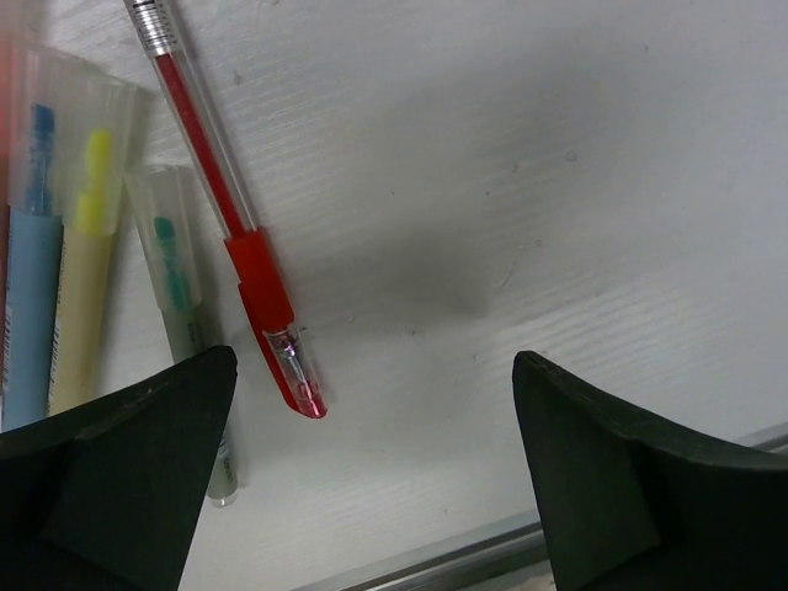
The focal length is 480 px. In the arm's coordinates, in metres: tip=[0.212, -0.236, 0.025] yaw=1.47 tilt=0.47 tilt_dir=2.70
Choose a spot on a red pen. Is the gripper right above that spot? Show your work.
Red pen: at (264, 294)
Where the gripper would land: (367, 344)
Offset right in the picture ≈ -0.029 m
Offset up in the picture ≈ 0.022 m
Picture right, in the arm's axes = (cos(yaw), sin(yaw)) = (cos(1.47), sin(1.47)) = (0.101, 0.995)
Picture up, in the arm's axes = (-sin(yaw), cos(yaw)) = (-0.995, 0.101)
Move = offset right · picture right + offset up · picture up = -0.029 · (0.101, 0.995) + 0.022 · (-0.995, 0.101) = (-0.025, -0.027) m
Goal = tip + move = (0.212, -0.236) + (-0.025, -0.027) = (0.187, -0.263) m
Distance to move = √((-0.025)² + (-0.027)²) = 0.037 m
Lined up (within 0.02 m)? 0.037 ≥ 0.02, so no
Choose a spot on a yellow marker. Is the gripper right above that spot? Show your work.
Yellow marker: at (91, 214)
Where the gripper would land: (367, 344)
Offset right in the picture ≈ -0.071 m
Offset up in the picture ≈ 0.047 m
Picture right, in the arm's axes = (cos(yaw), sin(yaw)) = (cos(1.47), sin(1.47)) = (0.101, 0.995)
Picture up, in the arm's axes = (-sin(yaw), cos(yaw)) = (-0.995, 0.101)
Move = offset right · picture right + offset up · picture up = -0.071 · (0.101, 0.995) + 0.047 · (-0.995, 0.101) = (-0.054, -0.066) m
Goal = tip + move = (0.212, -0.236) + (-0.054, -0.066) = (0.158, -0.302) m
Distance to move = √((-0.054)² + (-0.066)²) = 0.085 m
Lined up (within 0.02 m)? 0.085 ≥ 0.02, so no
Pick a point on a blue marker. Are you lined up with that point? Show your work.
Blue marker: at (47, 73)
Where the gripper would land: (367, 344)
Offset right in the picture ≈ -0.073 m
Offset up in the picture ≈ 0.080 m
Picture right, in the arm's axes = (cos(yaw), sin(yaw)) = (cos(1.47), sin(1.47)) = (0.101, 0.995)
Picture up, in the arm's axes = (-sin(yaw), cos(yaw)) = (-0.995, 0.101)
Move = offset right · picture right + offset up · picture up = -0.073 · (0.101, 0.995) + 0.080 · (-0.995, 0.101) = (-0.087, -0.065) m
Goal = tip + move = (0.212, -0.236) + (-0.087, -0.065) = (0.125, -0.301) m
Distance to move = √((-0.087)² + (-0.065)²) = 0.109 m
Lined up (within 0.02 m)? 0.109 ≥ 0.02, so no
